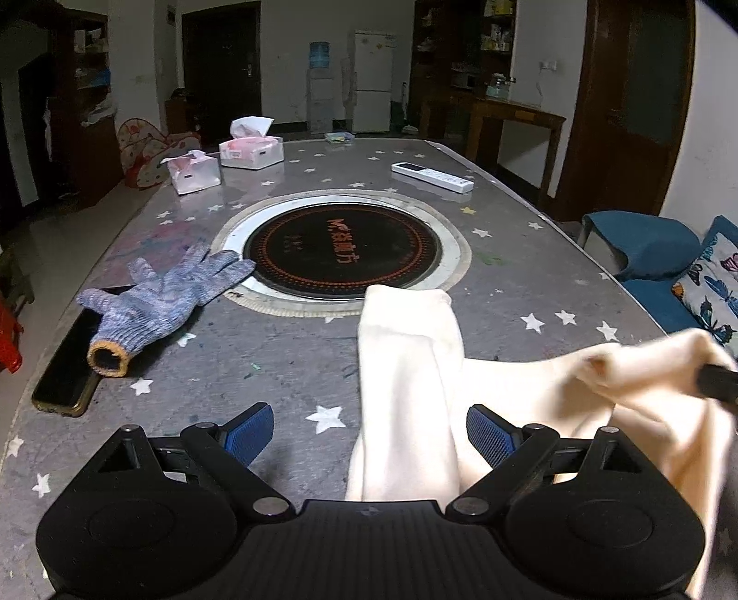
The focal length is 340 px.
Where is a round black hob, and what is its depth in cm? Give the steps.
Pixel: (324, 250)
Edge pixels: (244, 256), (440, 246)
Span in pixels = √((440 − 244)² + (256 − 246)²) = 196 px
Physical span ≈ 22.9 cm
Distance = focal length × physical span ÷ span in pixels = 340 × 22.9 ÷ 196 = 39.7 cm
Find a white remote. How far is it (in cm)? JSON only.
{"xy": [449, 182], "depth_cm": 53.8}
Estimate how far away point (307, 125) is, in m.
3.99
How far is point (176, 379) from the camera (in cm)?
23.0
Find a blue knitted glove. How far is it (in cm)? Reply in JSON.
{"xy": [137, 317], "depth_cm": 23.7}
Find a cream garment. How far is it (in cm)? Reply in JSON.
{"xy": [413, 451], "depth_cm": 16.4}
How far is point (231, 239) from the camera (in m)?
0.40
